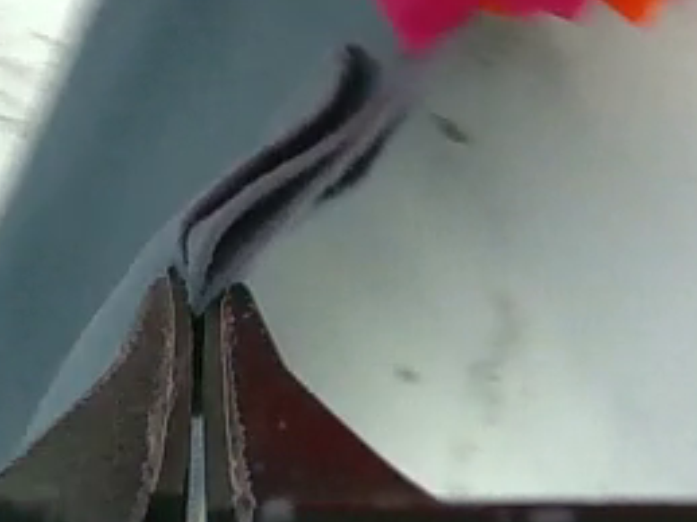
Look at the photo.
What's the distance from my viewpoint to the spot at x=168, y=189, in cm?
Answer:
Around 39.6 cm
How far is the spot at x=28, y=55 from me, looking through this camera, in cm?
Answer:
Around 46.0 cm
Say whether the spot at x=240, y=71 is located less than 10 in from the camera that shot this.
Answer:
No
